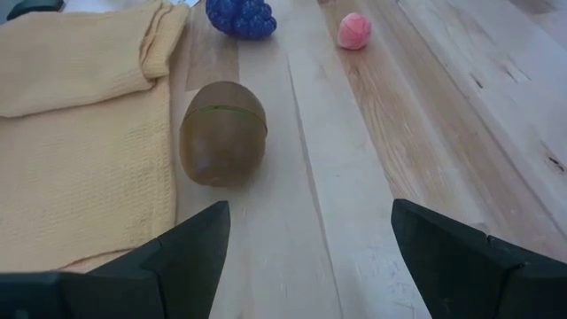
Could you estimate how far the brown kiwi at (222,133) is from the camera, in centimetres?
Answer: 15.4 centimetres.
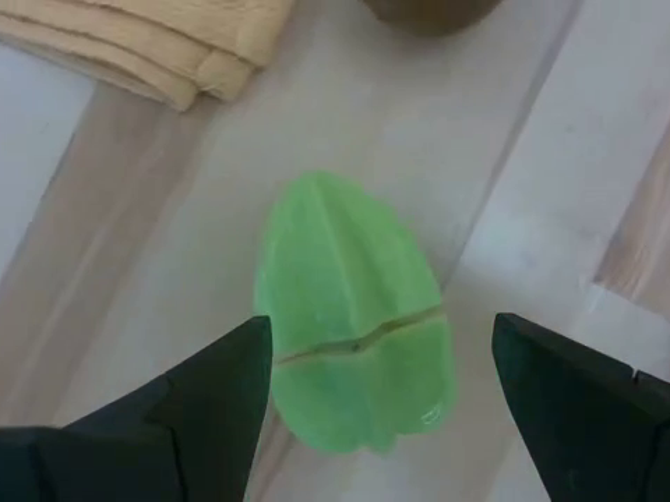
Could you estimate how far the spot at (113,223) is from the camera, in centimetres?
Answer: 14.9 centimetres.
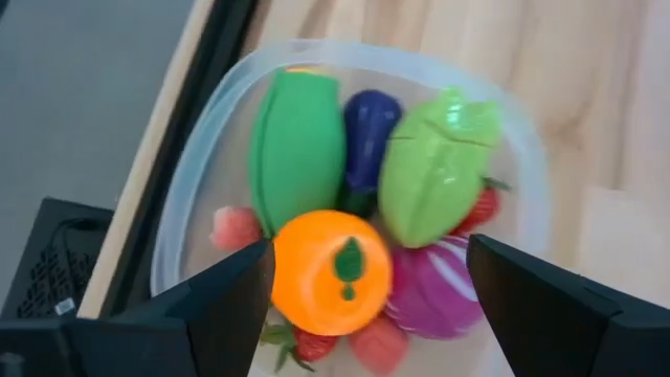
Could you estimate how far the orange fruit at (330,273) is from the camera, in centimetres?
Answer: 12.6 centimetres.
